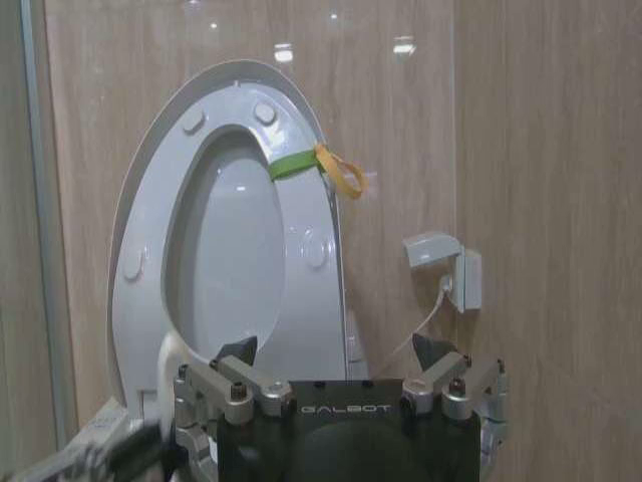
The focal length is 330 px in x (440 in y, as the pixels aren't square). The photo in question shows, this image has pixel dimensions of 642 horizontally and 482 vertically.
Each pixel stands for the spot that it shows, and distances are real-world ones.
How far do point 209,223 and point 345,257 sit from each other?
387mm

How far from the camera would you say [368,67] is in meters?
0.835

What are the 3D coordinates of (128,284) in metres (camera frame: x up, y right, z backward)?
(-0.052, -0.324, -0.532)

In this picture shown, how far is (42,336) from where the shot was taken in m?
0.856

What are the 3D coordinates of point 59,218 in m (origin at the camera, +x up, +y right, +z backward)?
(0.050, -0.740, -0.894)

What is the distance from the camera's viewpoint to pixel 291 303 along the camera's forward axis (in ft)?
1.624

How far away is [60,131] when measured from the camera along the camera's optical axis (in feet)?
2.924

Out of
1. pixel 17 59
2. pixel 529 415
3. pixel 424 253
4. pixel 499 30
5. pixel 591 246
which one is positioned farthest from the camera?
pixel 17 59

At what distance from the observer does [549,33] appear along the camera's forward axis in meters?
0.449

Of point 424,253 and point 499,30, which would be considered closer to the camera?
point 499,30

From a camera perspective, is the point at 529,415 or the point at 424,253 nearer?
the point at 529,415

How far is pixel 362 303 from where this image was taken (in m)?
0.862

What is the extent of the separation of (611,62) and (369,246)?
1.864 feet

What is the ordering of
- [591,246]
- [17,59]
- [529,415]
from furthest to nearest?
[17,59]
[529,415]
[591,246]

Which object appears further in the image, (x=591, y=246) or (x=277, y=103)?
(x=277, y=103)

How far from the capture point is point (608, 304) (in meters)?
0.351

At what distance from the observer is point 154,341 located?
518 mm

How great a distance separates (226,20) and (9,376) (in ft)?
2.853

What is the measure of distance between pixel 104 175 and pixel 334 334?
779 millimetres

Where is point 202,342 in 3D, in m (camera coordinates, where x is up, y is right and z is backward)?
(-0.131, -0.212, -0.560)

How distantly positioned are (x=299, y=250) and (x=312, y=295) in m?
0.057

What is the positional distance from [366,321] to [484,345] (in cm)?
29.2

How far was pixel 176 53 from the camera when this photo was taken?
0.861 meters
